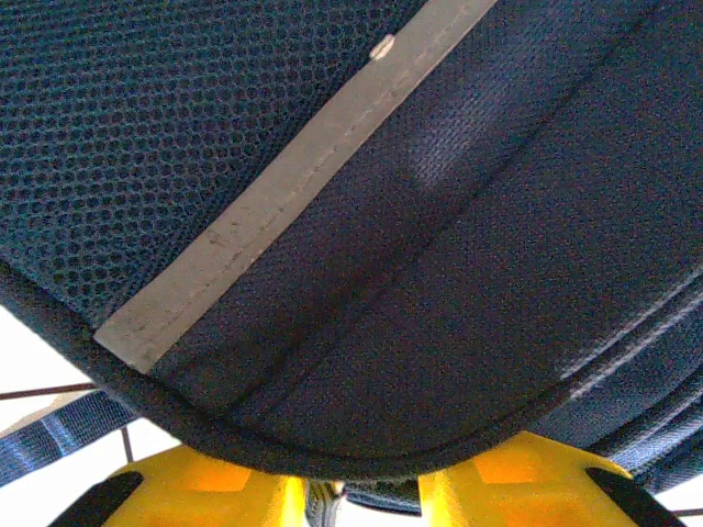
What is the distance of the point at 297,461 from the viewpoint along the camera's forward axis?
0.223ft

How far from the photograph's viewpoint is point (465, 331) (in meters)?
0.074

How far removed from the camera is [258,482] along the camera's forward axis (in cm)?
6.2

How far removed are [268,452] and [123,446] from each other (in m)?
0.207

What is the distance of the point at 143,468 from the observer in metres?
0.066

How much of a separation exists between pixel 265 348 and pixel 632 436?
0.281 ft

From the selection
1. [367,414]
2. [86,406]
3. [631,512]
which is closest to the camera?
[631,512]

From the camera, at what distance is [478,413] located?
2.68 inches

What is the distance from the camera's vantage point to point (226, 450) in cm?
7.1

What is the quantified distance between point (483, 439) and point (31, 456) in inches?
10.30

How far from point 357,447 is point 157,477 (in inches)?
1.22

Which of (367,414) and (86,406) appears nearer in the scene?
(367,414)

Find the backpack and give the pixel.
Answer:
(439, 275)

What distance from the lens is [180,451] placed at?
7.1cm

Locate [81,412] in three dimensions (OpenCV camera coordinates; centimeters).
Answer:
(-14.1, 7.6, 22.5)

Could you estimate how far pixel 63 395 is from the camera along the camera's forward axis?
9.14 inches

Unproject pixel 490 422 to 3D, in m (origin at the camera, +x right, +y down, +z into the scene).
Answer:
(0.022, 0.024, 0.067)

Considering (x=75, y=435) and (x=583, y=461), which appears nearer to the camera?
(x=583, y=461)
